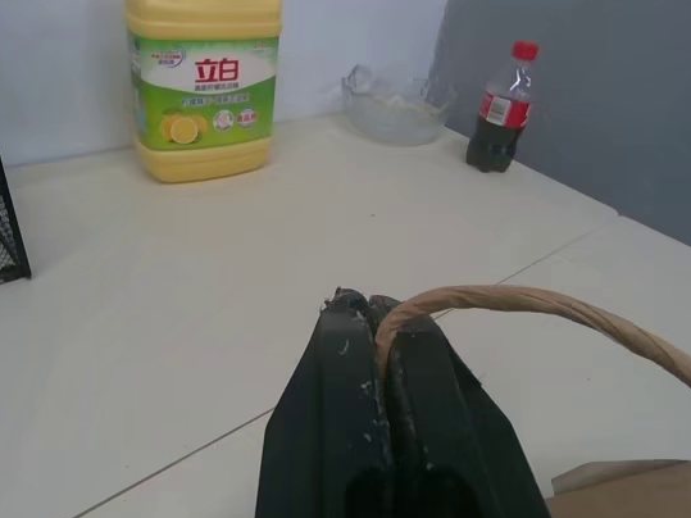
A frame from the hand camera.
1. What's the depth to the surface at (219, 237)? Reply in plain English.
460 mm, roughly.
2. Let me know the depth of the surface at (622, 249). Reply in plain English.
555 mm, roughly.
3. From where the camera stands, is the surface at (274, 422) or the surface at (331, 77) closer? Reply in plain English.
Should be the surface at (274, 422).
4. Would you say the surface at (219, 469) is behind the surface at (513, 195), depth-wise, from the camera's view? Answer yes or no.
No.
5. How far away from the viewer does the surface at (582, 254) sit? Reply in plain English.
Somewhere near 533 mm.
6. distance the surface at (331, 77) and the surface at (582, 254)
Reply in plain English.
Close to 423 mm.
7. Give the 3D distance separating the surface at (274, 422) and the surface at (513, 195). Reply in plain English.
Around 613 mm.
